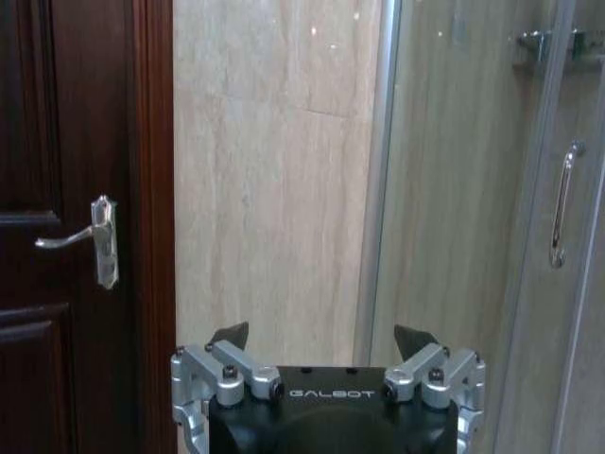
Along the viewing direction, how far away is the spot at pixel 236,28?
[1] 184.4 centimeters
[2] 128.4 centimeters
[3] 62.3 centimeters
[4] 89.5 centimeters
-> 3
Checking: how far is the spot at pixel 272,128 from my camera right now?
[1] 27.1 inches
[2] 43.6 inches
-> 1
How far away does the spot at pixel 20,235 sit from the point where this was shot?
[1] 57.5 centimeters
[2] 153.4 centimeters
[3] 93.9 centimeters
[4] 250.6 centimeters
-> 1
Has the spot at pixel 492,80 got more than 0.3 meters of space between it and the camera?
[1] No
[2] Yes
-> 2
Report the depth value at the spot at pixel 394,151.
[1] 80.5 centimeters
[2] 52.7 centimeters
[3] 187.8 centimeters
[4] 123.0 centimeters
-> 1
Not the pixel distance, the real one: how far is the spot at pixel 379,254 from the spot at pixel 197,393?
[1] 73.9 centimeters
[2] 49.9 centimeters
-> 1
